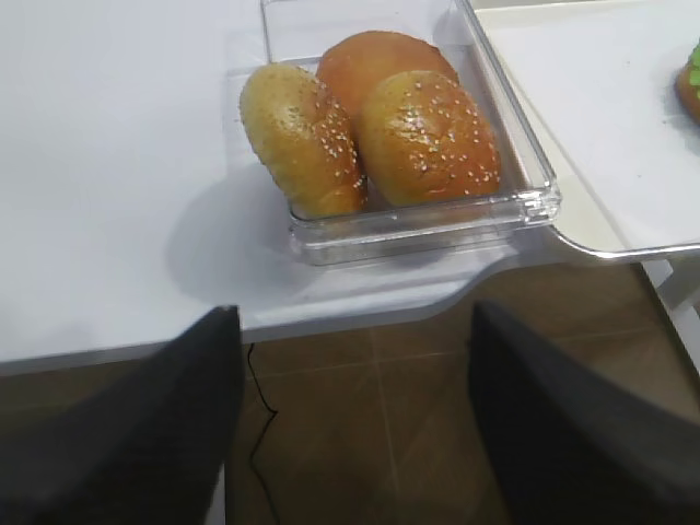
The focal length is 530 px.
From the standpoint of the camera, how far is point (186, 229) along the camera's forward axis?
1.020 ft

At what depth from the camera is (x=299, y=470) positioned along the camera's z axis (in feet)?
3.34

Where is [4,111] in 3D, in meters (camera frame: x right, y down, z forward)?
(-0.235, -0.086, 0.366)

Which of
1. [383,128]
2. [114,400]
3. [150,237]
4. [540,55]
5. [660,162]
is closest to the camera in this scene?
[114,400]

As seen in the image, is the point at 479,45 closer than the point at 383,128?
No

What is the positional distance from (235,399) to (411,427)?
101.4cm

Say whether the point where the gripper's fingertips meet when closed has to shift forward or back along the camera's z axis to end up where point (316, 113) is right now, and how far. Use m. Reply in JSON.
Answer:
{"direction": "forward", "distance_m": 0.131}

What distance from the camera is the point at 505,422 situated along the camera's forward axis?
3.88 inches

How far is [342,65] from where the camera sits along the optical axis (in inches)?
14.03

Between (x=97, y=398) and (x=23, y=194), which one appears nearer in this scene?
(x=97, y=398)

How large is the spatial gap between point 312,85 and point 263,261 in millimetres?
100

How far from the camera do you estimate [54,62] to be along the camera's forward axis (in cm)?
39.3

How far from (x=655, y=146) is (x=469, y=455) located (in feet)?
2.73

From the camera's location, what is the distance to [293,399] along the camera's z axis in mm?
1090

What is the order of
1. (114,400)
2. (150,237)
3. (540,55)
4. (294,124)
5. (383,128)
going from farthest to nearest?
(540,55) → (150,237) → (383,128) → (294,124) → (114,400)

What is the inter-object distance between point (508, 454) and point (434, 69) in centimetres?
30.0

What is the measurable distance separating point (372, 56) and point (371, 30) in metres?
0.07

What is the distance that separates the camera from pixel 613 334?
116.3 centimetres

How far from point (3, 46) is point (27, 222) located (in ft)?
0.58

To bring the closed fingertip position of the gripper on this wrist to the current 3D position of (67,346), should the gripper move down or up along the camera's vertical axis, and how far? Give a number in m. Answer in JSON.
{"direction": "down", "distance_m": 0.027}

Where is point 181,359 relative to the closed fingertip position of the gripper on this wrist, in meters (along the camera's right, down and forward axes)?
(-0.030, -0.007, -0.030)

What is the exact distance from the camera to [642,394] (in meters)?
1.09

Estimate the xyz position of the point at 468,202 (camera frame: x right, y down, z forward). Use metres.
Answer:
(0.056, -0.017, 0.257)

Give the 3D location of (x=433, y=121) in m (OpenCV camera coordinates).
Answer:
(0.042, -0.059, 0.272)

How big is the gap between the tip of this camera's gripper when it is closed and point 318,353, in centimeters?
104.7

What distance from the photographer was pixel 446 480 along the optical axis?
100.5 centimetres

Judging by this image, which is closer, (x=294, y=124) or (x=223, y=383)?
(x=223, y=383)
